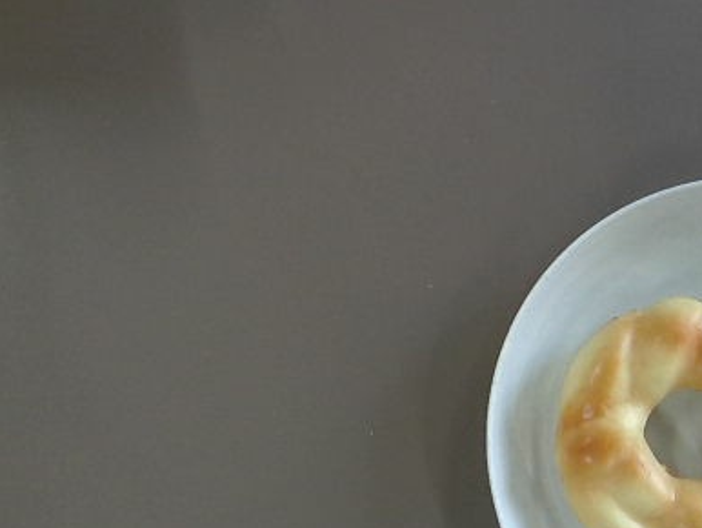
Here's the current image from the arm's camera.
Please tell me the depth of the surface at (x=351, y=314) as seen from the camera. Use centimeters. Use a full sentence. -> The estimated depth of the surface at (x=351, y=314) from the camera is 35.2cm.
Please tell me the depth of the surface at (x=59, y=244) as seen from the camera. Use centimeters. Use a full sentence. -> The estimated depth of the surface at (x=59, y=244) from the camera is 37.1cm.
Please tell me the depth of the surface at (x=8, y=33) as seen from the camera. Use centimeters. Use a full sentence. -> The estimated depth of the surface at (x=8, y=33) from the camera is 38.6cm.
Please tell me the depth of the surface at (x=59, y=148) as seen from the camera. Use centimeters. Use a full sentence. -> The estimated depth of the surface at (x=59, y=148) from the camera is 37.7cm.
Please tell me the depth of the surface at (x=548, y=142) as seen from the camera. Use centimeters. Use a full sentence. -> The estimated depth of the surface at (x=548, y=142) from the camera is 35.2cm.
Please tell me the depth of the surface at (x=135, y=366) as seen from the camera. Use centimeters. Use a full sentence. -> The estimated depth of the surface at (x=135, y=366) from the camera is 36.0cm.
